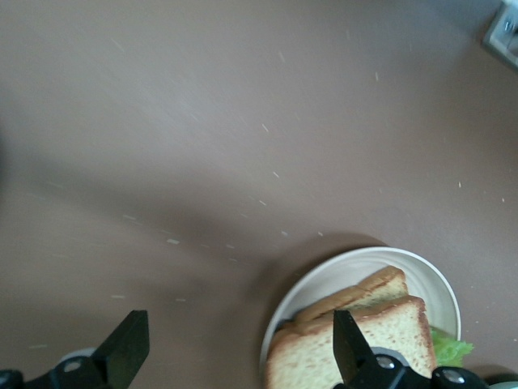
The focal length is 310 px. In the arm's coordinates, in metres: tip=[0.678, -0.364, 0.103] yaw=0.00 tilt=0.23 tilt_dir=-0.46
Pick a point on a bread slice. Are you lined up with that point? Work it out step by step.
Bread slice: pixel (385, 285)
Going straight down, the gripper lands at: (223, 246)
Offset right in the picture: about 0.145 m
Offset up in the picture: about -0.043 m
Picture right, in the arm's axes = (cos(yaw), sin(yaw)) = (cos(0.00), sin(0.00)) = (1.000, 0.000)
Picture up, in the arm's axes = (-sin(yaw), cos(yaw)) = (0.000, 1.000)
Move = offset right * picture right + offset up * picture up = 0.145 * (1.000, 0.000) + (-0.043) * (0.000, 1.000) = (0.145, -0.043) m
Goal = tip + move = (0.678, -0.364) + (0.145, -0.043) = (0.823, -0.407) m
Length of the move = sqrt(0.145^2 + (-0.043)^2) = 0.151 m
Lined up (within 0.02 m)? 0.151 >= 0.02, so no
